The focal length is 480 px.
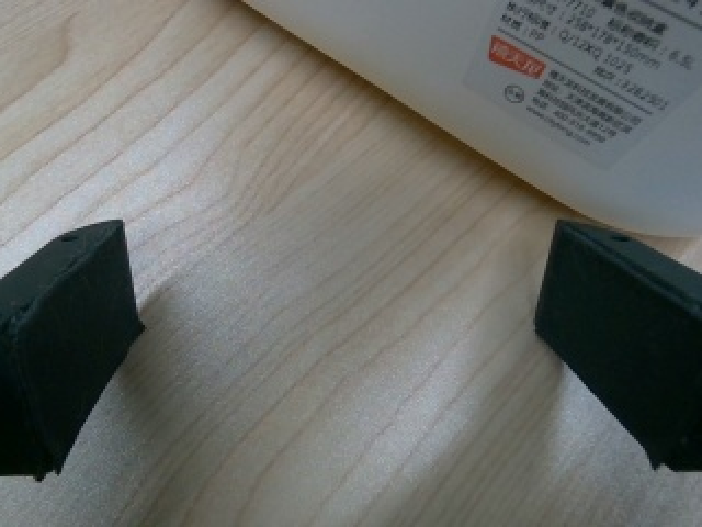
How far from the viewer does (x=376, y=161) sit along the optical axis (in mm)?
115

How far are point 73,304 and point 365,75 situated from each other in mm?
80

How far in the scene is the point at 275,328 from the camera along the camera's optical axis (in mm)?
97

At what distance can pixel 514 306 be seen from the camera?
0.344ft

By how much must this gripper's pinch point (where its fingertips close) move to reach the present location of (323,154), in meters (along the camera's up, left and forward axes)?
(0.033, 0.006, 0.001)

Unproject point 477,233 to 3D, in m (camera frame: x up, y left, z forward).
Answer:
(0.007, -0.028, 0.111)

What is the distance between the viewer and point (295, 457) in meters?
0.088

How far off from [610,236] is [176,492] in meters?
0.089

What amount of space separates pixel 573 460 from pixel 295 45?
116 millimetres

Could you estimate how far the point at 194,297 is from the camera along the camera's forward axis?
0.320 ft

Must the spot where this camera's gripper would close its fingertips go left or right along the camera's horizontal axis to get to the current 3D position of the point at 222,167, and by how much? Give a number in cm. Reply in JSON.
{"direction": "left", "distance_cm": 3.0}

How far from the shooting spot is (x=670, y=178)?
8.3 cm

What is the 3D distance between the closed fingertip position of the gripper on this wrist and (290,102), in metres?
0.050

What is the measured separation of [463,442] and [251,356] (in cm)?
4.4

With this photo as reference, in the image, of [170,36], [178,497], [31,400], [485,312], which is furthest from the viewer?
[170,36]

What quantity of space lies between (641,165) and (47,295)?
95 millimetres

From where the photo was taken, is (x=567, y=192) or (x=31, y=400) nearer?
(x=31, y=400)

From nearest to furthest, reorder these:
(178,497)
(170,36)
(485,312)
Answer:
(178,497), (485,312), (170,36)

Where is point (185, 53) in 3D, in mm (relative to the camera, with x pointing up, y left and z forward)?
(56, 44, 122)

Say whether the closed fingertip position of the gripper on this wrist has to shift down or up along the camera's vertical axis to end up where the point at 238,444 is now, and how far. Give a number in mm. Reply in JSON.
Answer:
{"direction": "down", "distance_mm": 28}

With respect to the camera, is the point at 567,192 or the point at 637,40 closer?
the point at 637,40

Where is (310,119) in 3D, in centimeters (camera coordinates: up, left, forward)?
(3.6, 1.0, 11.8)

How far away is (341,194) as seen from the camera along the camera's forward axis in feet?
0.363

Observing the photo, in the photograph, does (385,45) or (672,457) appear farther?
(385,45)

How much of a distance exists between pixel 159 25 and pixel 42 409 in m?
0.108

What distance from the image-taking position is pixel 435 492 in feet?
0.291

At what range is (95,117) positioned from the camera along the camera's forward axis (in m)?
0.112
